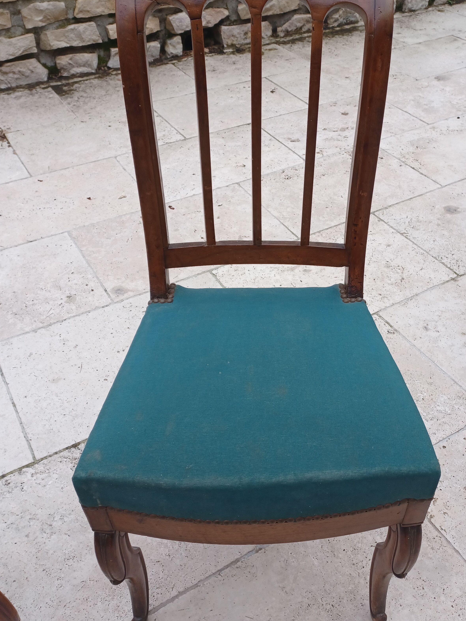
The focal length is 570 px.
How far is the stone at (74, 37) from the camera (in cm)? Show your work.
Endpoints: (40, 40), (98, 32)
Real size ≈ 28.3 cm
Size in pixels = √((98 - 40)² + (40 - 32)²) = 59 px
Distance from the camera = focal length · real size / size in pixels = 570 · 28.3 / 59 = 273.4 cm
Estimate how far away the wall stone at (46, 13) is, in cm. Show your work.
Endpoints: (22, 18), (65, 7)
Real size ≈ 20.6 cm
Size in pixels = √((65 - 22)² + (18 - 7)²) = 44 px
Distance from the camera = focal length · real size / size in pixels = 570 · 20.6 / 44 = 266.9 cm
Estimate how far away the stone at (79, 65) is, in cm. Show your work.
Endpoints: (56, 66), (97, 61)
Real size ≈ 20.4 cm
Size in pixels = √((97 - 56)² + (66 - 61)²) = 41 px
Distance from the camera = focal length · real size / size in pixels = 570 · 20.4 / 41 = 283.6 cm
